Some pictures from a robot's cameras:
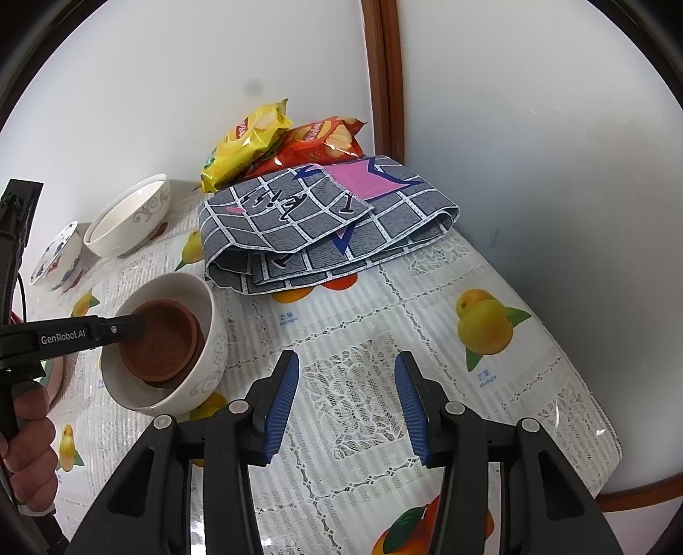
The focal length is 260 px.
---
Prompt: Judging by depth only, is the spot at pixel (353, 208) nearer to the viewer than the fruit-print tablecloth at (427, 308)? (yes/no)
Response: no

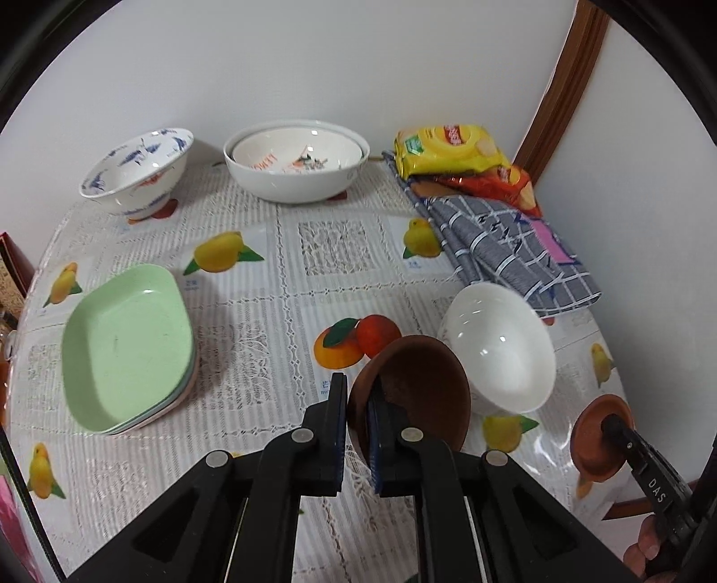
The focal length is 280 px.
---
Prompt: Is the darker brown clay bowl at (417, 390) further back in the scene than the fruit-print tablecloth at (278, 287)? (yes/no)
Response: no

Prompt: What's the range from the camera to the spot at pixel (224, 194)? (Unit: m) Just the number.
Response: 0.33

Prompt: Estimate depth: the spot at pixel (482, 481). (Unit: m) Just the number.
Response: 0.06

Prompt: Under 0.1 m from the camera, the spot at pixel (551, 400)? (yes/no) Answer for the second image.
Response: no

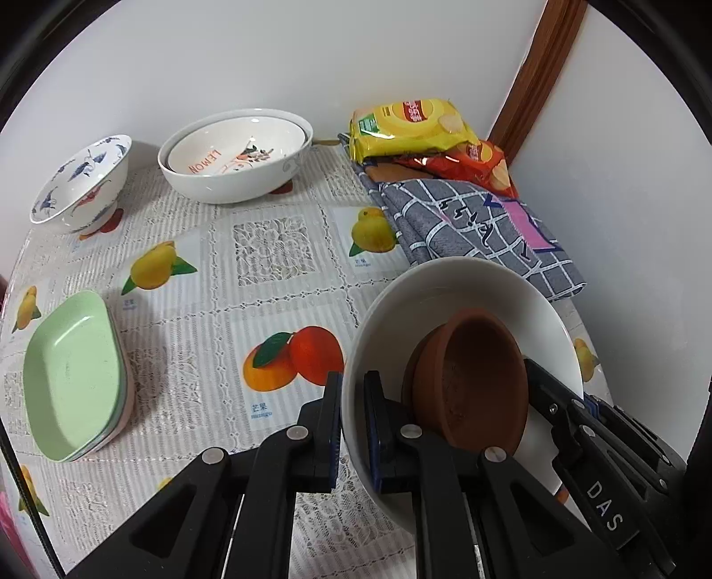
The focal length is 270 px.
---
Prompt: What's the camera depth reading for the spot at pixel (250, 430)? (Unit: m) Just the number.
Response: 0.19

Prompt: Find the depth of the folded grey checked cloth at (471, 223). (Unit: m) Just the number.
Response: 0.30

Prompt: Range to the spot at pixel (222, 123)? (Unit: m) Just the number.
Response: 0.30

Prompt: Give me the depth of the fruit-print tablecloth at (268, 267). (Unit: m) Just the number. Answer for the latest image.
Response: 0.26

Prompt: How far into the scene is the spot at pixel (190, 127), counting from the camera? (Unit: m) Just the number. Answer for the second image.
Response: 0.31

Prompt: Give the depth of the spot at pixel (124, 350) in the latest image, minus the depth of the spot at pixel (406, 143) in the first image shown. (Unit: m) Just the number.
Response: -0.33

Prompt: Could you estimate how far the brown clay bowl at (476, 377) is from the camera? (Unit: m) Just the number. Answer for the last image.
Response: 0.12

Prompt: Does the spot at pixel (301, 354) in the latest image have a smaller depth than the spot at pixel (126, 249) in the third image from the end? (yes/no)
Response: yes

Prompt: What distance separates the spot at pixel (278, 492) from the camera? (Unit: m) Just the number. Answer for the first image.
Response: 0.14

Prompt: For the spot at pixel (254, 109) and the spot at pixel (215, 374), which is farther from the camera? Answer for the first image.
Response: spot at pixel (254, 109)

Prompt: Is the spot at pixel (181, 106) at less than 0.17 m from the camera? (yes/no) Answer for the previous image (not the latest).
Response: no

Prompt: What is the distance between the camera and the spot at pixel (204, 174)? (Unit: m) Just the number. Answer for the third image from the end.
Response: 0.36

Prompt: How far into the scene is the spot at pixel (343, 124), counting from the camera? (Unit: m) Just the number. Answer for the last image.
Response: 0.39

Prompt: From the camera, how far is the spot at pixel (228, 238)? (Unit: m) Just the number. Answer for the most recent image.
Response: 0.26

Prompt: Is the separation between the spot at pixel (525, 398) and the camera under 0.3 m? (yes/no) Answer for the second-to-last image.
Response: yes

